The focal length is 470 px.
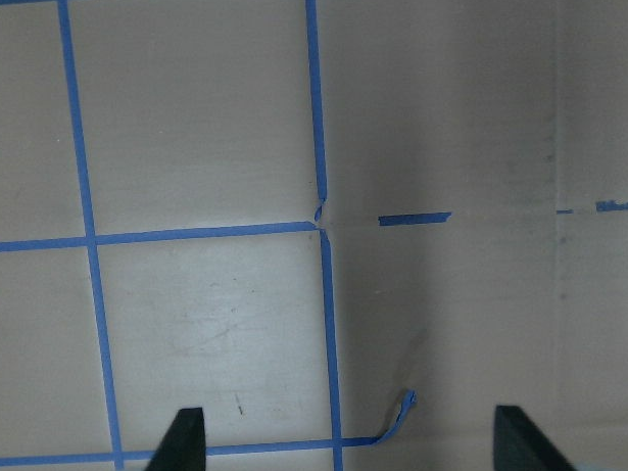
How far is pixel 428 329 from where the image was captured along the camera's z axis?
501 mm

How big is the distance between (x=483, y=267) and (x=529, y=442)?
390 mm

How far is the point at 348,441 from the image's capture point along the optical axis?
517 mm

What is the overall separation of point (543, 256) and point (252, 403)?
346 mm

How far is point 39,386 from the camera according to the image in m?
0.512

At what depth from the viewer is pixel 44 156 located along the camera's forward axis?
0.481 metres

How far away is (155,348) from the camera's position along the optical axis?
506 mm

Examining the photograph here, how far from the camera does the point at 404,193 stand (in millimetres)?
483

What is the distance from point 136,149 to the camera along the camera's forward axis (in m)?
0.480

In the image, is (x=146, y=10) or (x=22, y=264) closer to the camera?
(x=146, y=10)

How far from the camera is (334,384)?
509 mm

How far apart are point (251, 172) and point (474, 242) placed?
0.789ft

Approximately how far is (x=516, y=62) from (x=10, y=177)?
52.2cm

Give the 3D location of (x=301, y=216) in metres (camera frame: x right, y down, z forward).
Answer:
(-0.013, -0.020, 0.486)

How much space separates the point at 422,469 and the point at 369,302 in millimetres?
200

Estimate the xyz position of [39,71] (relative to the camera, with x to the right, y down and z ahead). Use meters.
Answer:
(-0.273, -0.164, 0.471)

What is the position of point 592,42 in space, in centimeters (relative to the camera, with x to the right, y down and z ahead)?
(27.4, -19.0, 46.2)

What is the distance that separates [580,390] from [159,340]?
45.7 centimetres

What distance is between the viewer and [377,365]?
19.93 inches

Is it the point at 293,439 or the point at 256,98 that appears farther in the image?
the point at 293,439

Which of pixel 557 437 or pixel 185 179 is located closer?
pixel 185 179
